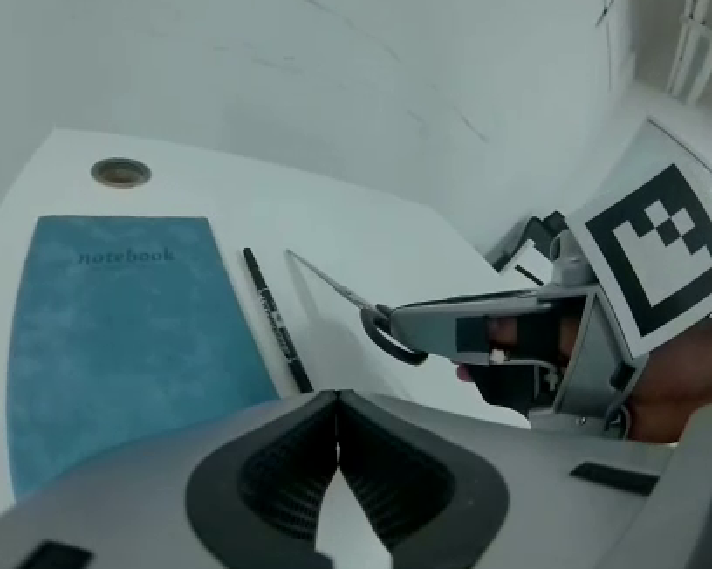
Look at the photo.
**What's the distance from my viewpoint to the surface at 225,379, in cm?**
14.3

**Estimate, in the real 3D scene, the distance from the surface at 491,355 to the surface at 440,189. I need it in cm.**
107.8

**Quick one: depth of the surface at 440,189, in cm?**
107.1

**In this picture, how far from the camera is the surface at 100,159, in cm?**
20.3

**Which object, the surface at 505,281 or the surface at 491,355, has more distance to the camera?**
surface at 505,281

**The surface at 295,351 — depth, in cm?**
18.8

**Can you measure the surface at 505,281 to the surface at 295,351, in cm?**
64.4

